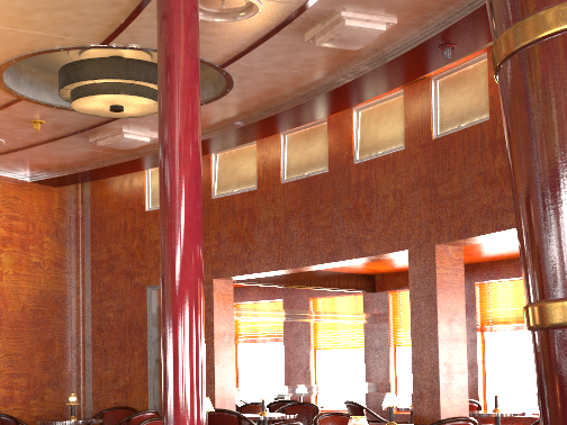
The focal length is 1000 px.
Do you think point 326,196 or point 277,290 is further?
point 277,290

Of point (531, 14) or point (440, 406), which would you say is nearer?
point (531, 14)

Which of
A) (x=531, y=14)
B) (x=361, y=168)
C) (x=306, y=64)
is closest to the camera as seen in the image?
(x=531, y=14)

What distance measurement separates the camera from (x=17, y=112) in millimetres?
7929

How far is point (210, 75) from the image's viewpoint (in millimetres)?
7578

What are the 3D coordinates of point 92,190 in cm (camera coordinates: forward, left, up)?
(1100, 209, 23)

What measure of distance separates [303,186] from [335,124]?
0.65 metres

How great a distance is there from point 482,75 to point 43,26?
9.92 ft

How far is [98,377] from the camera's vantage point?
10647 millimetres

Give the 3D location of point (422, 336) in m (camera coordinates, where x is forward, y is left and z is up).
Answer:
(7.45, -1.05, -0.93)

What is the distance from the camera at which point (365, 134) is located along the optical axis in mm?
8315

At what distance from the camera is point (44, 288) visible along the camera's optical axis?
10.4 meters

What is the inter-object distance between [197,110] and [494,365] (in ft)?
21.8

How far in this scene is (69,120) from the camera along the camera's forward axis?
820 cm

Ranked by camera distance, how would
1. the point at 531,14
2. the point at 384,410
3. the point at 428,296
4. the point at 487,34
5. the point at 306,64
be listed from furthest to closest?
the point at 384,410
the point at 428,296
the point at 306,64
the point at 487,34
the point at 531,14

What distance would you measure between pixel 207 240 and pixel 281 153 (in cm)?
127

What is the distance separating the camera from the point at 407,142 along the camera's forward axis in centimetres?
778

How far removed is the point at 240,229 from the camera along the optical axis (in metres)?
9.50

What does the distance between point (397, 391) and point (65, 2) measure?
7.15m

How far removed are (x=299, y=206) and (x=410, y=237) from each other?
149 centimetres

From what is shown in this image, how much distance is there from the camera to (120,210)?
422 inches

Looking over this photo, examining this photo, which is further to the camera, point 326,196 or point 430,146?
point 326,196

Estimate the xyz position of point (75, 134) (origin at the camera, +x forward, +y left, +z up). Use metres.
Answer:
(8.63, 1.77, 0.66)
